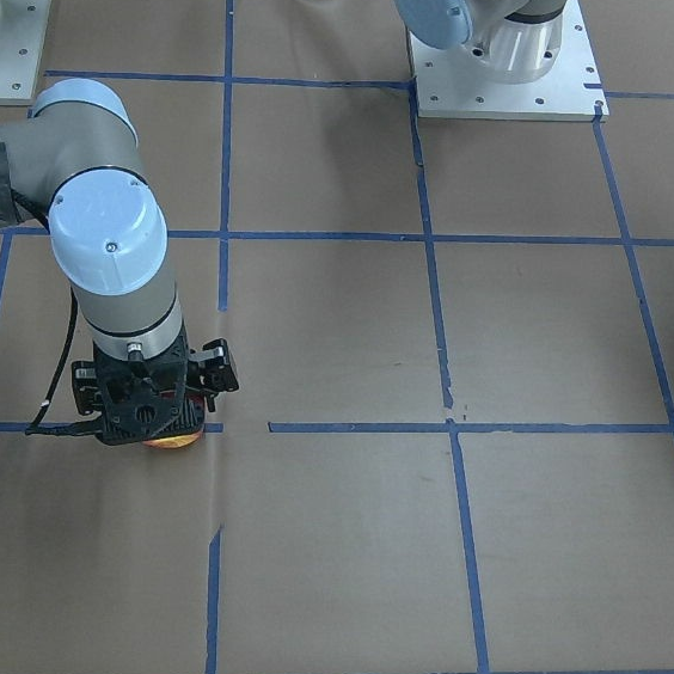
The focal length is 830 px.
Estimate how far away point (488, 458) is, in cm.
85.1
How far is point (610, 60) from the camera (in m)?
1.146
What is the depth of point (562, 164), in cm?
104.5
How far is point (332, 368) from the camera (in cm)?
89.4
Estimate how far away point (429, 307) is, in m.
0.939
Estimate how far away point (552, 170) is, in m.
1.042
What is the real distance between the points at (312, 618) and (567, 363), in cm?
38.6
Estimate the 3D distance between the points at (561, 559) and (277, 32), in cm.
76.0
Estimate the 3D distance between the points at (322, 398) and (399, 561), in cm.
18.0
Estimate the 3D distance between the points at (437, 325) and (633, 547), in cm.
29.7
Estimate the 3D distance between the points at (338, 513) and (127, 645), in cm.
22.9
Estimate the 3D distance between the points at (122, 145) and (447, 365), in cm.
44.3
